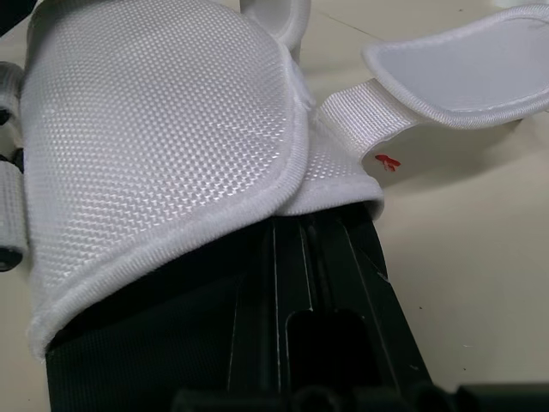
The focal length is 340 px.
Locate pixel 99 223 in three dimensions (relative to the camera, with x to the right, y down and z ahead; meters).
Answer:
(-0.035, 0.003, 0.068)

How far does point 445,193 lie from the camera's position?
13.9 cm

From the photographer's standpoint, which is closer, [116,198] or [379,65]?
[116,198]

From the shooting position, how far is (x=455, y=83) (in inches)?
4.12

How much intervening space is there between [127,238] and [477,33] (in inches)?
5.00

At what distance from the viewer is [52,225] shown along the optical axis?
2.88 inches

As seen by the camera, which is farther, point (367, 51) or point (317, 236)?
point (367, 51)

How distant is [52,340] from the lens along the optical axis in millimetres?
74

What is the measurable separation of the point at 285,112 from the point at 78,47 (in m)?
0.058

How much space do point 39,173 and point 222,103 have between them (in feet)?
0.152

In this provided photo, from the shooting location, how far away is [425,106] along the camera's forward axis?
10.0 cm

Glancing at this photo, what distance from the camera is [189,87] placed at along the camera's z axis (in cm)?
8.2

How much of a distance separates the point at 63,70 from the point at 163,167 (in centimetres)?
4.4

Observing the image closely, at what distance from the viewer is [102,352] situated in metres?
0.077

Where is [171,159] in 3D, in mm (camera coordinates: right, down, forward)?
(-22, -10, 72)

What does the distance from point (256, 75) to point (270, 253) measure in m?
0.049

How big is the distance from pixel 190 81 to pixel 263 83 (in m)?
0.019

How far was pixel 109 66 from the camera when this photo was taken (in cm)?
8.5

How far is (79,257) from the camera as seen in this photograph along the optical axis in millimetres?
67

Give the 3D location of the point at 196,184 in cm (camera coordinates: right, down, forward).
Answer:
(-1.6, -0.5, 6.8)
